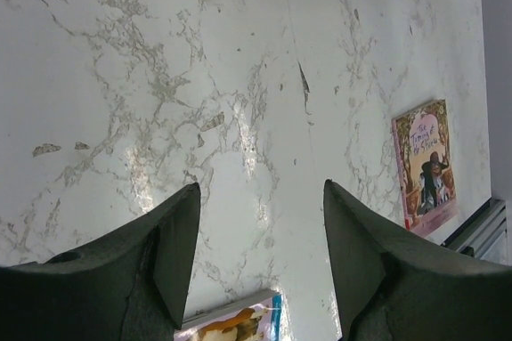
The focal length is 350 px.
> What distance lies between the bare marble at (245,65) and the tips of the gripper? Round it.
20 cm.
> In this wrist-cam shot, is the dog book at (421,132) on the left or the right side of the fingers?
Right.
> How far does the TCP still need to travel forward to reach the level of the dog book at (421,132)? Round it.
26 cm.
